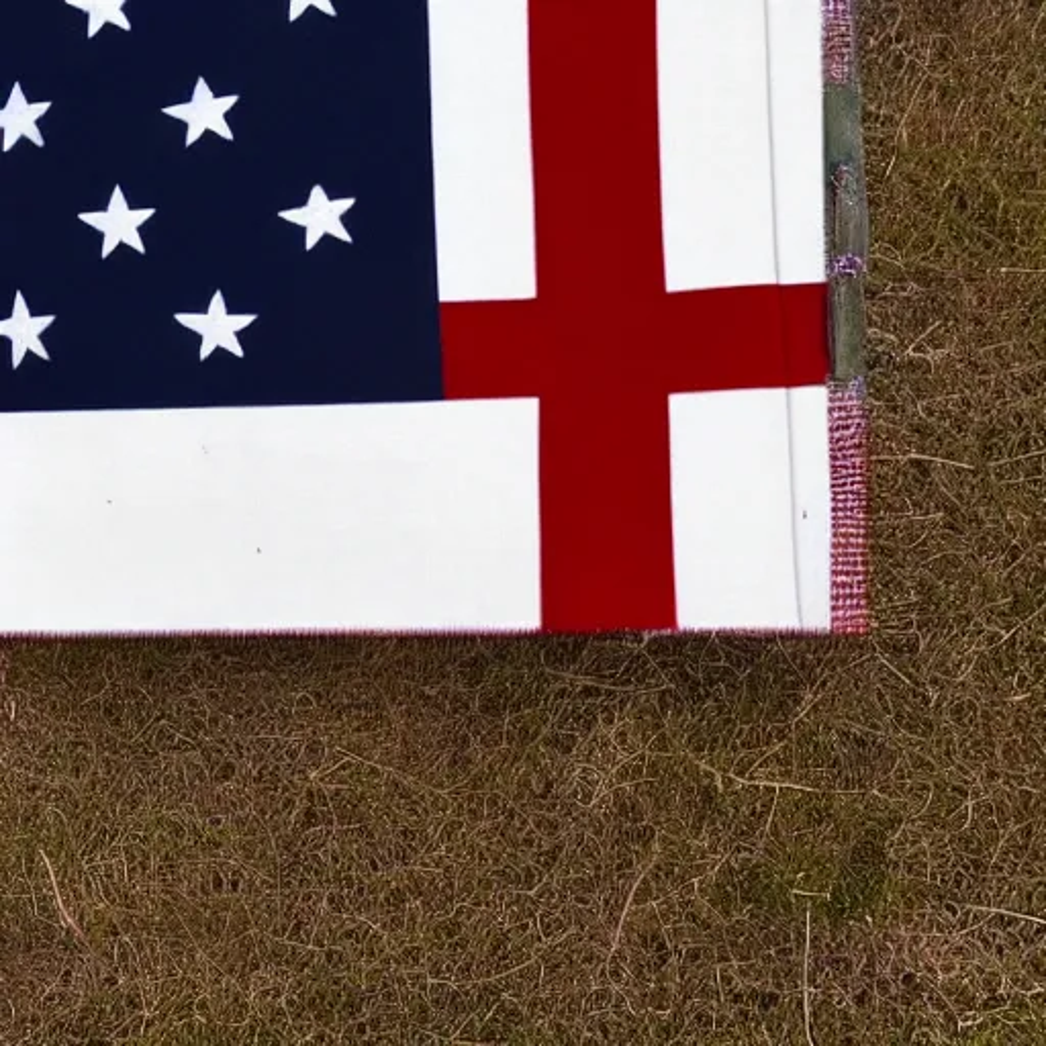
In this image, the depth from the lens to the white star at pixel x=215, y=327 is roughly 139.5 cm.
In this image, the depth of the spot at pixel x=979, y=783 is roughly 141.5 cm.
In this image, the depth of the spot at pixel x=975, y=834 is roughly 141.6 cm.
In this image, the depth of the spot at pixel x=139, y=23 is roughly 140.1 cm.
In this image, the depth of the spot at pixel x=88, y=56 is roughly 140.6 cm.
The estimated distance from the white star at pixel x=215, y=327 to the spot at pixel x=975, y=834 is 71.0 cm.
